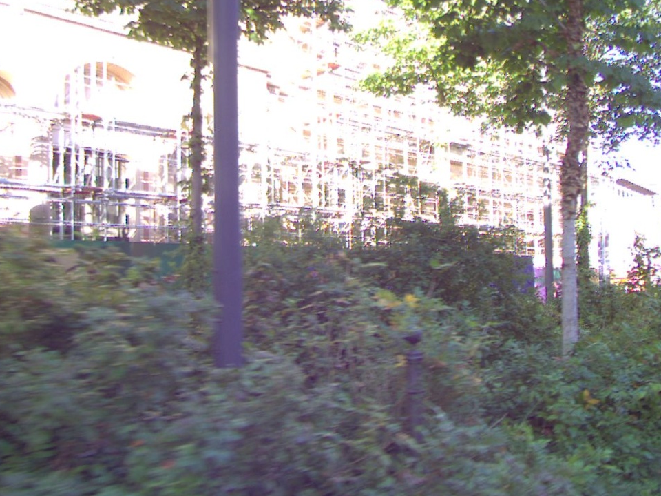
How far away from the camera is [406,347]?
18.8 feet

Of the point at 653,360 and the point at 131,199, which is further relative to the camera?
the point at 131,199

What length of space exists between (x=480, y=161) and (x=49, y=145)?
87.4ft

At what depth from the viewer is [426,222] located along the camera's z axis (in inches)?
289

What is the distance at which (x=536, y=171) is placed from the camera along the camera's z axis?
4158cm

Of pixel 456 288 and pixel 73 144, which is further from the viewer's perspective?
pixel 73 144

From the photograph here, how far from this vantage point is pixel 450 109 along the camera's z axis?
16.6 metres

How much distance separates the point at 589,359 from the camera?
6375 millimetres

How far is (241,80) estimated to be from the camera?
13.0 feet

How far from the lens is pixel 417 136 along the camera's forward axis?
34.1 m

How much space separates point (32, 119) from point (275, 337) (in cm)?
1748

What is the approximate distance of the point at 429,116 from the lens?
3721 centimetres

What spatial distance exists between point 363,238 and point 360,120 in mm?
23986

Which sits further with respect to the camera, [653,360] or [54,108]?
[54,108]

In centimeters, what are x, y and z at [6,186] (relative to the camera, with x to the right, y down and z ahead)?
(-898, -165, 1822)

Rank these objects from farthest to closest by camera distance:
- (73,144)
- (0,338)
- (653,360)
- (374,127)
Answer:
1. (374,127)
2. (73,144)
3. (653,360)
4. (0,338)

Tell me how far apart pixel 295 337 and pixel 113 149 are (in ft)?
62.7

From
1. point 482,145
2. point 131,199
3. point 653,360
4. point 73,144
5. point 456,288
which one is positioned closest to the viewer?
point 653,360

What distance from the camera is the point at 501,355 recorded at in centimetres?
597

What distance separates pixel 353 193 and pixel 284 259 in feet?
5.89

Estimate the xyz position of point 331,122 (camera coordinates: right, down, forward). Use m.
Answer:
(0.01, -5.07, 28.95)

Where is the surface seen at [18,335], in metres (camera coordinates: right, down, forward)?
(-1.64, 0.44, 3.46)

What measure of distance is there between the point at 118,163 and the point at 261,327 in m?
19.7
